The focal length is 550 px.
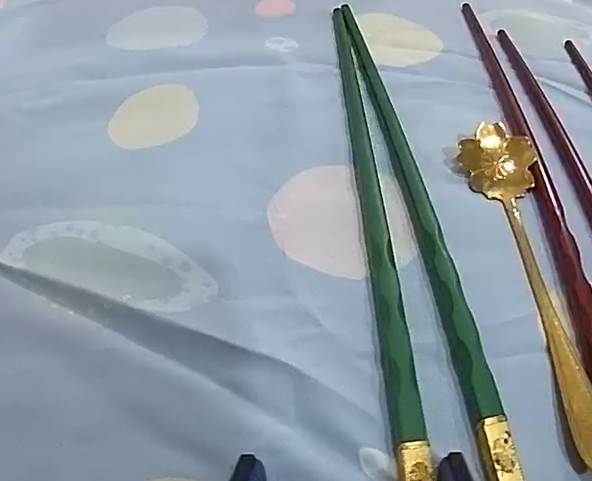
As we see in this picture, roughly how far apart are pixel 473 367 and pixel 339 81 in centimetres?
12.6

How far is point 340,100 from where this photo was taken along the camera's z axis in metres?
0.20

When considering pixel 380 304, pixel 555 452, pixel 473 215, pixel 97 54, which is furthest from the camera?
pixel 97 54

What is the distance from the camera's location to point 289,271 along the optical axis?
154 mm

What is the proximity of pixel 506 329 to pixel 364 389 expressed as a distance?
0.04 m

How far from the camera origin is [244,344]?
140 millimetres

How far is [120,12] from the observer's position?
25.4 cm

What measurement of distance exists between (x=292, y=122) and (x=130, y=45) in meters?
0.10

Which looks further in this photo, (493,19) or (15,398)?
(493,19)

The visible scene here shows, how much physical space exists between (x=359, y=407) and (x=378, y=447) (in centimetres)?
1.1

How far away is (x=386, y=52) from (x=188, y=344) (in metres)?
0.15

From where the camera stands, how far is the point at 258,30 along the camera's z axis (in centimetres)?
23.5

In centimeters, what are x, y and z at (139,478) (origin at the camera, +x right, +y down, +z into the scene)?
(-3.9, 5.6, 11.9)

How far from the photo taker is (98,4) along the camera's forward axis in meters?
0.26

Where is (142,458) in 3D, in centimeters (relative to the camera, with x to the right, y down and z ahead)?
(-3.8, 5.1, 12.2)

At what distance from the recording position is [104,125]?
7.75 inches

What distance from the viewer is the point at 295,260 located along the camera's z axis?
156mm

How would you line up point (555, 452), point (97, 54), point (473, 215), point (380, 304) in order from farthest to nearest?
point (97, 54)
point (473, 215)
point (380, 304)
point (555, 452)

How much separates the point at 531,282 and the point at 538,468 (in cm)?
5.7

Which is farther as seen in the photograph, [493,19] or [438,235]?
[493,19]

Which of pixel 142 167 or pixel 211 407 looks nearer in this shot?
pixel 211 407

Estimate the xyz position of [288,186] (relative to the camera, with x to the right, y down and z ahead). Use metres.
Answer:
(-0.003, -0.017, 0.174)

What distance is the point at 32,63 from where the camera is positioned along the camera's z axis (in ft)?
0.76
